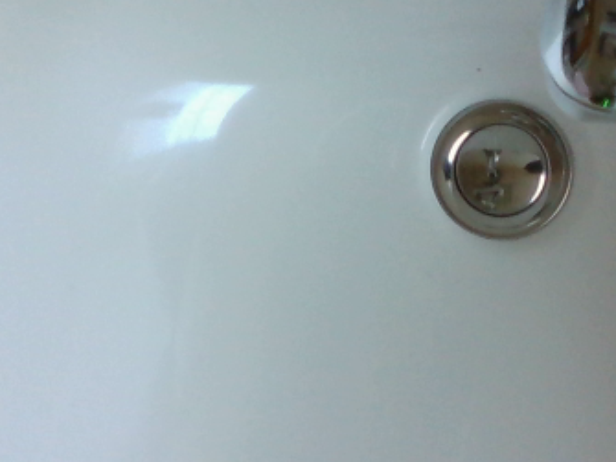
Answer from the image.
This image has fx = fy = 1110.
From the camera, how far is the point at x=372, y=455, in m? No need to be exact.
The z-distance from the camera to the point at x=372, y=455 is 0.34m.
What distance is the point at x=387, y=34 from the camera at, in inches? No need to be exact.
Along the camera's viewing axis, the point at x=387, y=34 is 13in out.
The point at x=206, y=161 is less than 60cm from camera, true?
yes
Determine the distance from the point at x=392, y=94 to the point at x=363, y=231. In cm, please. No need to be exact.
The point at x=363, y=231 lies at a distance from the point at x=392, y=94 of about 4cm.
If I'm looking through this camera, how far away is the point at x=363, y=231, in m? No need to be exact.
From the lens, the point at x=363, y=231 is about 0.35m away.
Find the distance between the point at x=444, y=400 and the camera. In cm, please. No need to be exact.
The z-distance from the camera to the point at x=444, y=400 is 34cm.
